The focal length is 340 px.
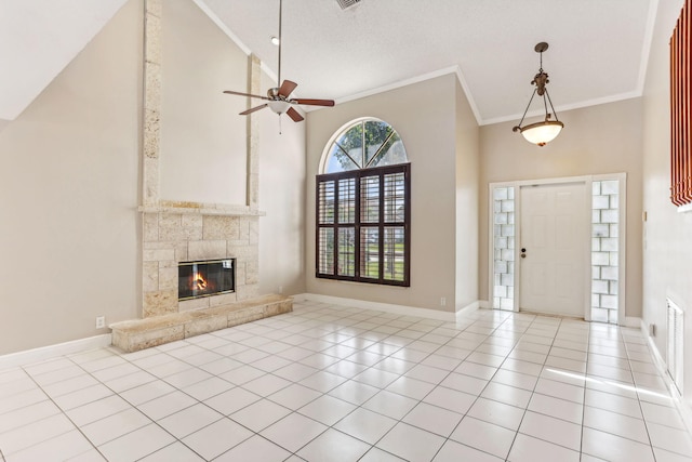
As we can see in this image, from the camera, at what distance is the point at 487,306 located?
600 cm

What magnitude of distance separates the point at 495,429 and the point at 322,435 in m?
1.18

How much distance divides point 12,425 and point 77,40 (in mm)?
2668

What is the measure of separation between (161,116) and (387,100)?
3433 millimetres

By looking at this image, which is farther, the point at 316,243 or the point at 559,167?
the point at 316,243

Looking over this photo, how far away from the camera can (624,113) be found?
495 centimetres

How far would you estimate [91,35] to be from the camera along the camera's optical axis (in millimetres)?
2260

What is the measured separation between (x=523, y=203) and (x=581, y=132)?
4.34 feet

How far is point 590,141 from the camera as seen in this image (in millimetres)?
5168

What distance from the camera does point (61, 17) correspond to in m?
2.06

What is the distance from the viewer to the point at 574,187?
17.6 ft

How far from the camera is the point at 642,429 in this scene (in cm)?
236

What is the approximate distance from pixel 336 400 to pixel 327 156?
4.79 meters

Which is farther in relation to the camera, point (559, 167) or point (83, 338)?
point (559, 167)

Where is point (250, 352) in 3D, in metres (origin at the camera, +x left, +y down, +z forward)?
(1.07, 1.36, 3.82)

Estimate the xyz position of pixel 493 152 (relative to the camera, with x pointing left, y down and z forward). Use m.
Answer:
(-2.60, -1.39, 6.00)

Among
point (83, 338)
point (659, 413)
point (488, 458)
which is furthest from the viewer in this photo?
point (83, 338)

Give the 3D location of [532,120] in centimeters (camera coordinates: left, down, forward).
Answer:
(-307, -182, 562)

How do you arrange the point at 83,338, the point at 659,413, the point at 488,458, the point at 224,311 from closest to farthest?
1. the point at 488,458
2. the point at 659,413
3. the point at 83,338
4. the point at 224,311

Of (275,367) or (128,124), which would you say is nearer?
(275,367)

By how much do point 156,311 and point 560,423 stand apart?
4.49m

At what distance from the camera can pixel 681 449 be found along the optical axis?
2.14 m

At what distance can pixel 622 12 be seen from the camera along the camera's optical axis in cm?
374
